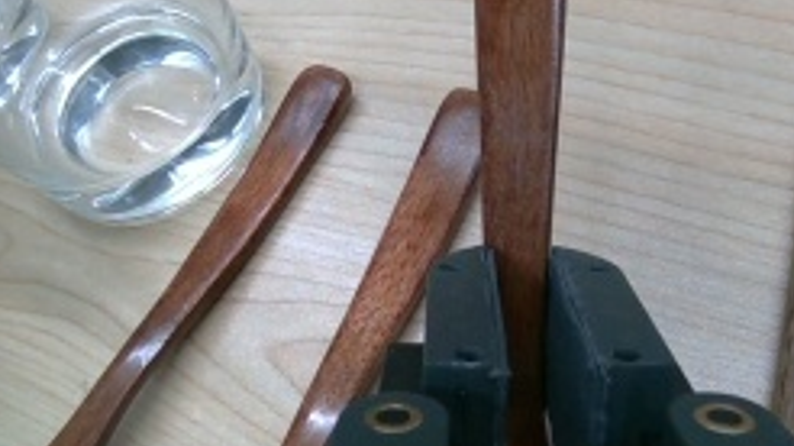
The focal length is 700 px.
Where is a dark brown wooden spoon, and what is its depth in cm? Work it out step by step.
Location: (430, 205)
Endpoints: (353, 304), (402, 328)
Size in the image = √((402 - 353)² + (328 - 304)²) = 55 px
Actual size ≈ 1.2 cm
Depth = focal length · actual size / size in the image = 700 · 1.2 / 55 = 15.3 cm
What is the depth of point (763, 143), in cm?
15.7
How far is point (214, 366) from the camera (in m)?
0.16
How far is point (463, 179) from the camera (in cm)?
15.9
